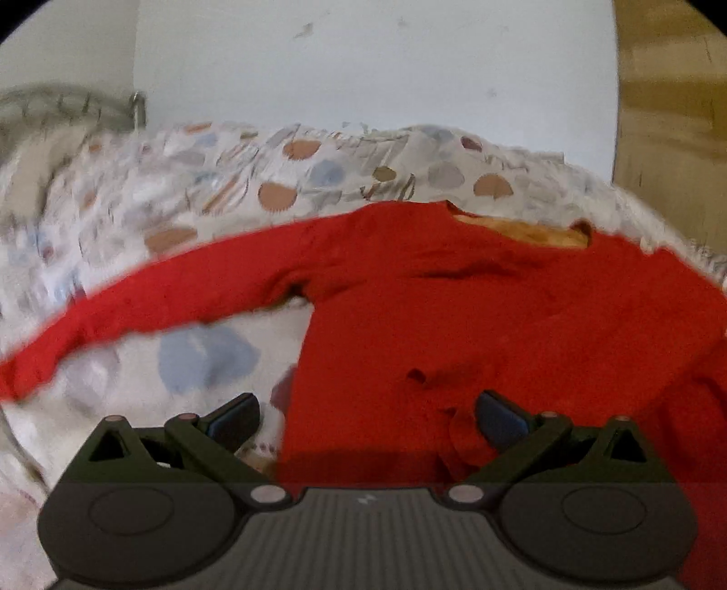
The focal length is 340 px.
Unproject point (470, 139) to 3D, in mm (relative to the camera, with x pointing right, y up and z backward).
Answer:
(197, 335, -559)

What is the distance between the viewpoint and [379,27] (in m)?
1.011

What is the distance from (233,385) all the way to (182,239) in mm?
247

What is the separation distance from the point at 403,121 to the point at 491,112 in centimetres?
37.4

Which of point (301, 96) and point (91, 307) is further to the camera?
point (301, 96)

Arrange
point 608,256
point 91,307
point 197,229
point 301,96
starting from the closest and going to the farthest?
point 91,307 → point 608,256 → point 197,229 → point 301,96

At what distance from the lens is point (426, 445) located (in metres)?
0.126

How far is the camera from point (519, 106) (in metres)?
1.105

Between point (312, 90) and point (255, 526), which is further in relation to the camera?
point (312, 90)

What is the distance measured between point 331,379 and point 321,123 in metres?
1.408

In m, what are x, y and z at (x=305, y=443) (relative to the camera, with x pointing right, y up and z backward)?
(-0.025, -0.052, -0.129)

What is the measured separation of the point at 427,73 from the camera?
1.101 meters

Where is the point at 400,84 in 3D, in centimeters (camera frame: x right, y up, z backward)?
(13.4, 94.6, -114.2)

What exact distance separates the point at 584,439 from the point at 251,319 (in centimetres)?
19.9

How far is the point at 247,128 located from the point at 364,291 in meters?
0.570

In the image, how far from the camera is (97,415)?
0.147 meters

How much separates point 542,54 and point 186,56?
1.647 m

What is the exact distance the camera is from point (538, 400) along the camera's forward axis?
14.0cm

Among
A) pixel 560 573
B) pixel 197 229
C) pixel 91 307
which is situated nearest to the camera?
pixel 560 573

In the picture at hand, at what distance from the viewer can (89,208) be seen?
398 millimetres

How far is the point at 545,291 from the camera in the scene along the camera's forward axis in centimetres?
22.3

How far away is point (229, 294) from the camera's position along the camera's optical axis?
0.736 feet

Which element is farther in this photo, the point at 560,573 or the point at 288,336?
the point at 288,336
